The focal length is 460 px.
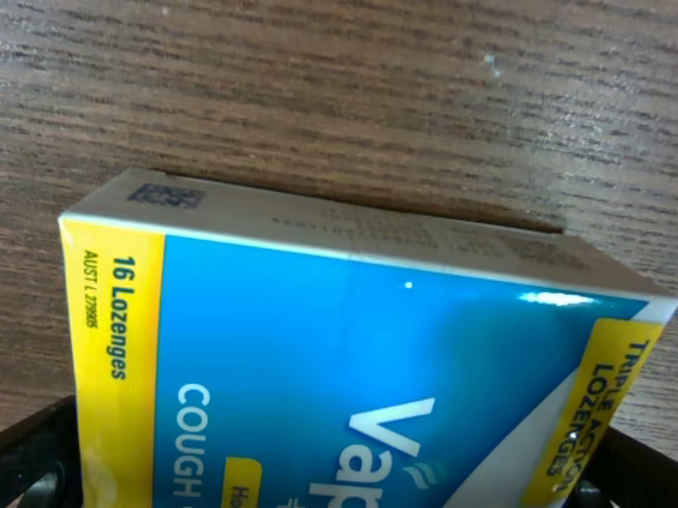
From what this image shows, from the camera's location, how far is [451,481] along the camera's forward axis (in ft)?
0.235

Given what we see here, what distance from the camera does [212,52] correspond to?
72 millimetres

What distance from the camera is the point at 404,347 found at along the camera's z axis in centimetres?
6.2

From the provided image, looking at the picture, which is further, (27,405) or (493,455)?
(27,405)

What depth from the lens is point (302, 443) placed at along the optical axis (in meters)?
0.067

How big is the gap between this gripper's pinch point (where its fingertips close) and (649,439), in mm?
83

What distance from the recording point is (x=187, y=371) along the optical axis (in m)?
0.061

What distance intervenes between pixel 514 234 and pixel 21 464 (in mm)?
90

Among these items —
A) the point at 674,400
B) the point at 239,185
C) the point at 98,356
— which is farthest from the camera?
the point at 674,400

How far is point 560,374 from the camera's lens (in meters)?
0.065

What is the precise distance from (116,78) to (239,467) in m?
0.064

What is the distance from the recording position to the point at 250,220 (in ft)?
0.204

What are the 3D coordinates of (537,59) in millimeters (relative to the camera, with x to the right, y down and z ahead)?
(33, -32, 76)

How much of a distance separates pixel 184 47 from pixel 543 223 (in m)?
0.071

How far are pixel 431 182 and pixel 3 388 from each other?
0.098m

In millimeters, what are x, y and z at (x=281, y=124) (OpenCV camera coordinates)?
(-10, -22, 77)

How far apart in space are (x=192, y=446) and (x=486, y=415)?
0.043 m

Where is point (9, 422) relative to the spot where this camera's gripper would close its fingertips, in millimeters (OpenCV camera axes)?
(-70, 3, 4)

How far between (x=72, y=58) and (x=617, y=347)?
92 mm

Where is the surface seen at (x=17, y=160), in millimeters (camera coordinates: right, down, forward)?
(-55, -16, 76)

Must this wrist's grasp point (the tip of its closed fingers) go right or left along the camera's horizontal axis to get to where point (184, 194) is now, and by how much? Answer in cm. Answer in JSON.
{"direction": "left", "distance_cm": 2.0}

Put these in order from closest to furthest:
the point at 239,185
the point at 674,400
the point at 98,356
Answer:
the point at 98,356 < the point at 239,185 < the point at 674,400

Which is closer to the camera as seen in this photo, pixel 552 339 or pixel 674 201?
pixel 552 339

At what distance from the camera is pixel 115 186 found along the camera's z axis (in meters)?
0.065

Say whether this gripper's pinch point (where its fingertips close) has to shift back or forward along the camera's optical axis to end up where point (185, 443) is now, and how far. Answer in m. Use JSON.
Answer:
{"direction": "back", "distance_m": 0.030}

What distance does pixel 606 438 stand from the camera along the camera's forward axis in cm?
7.6
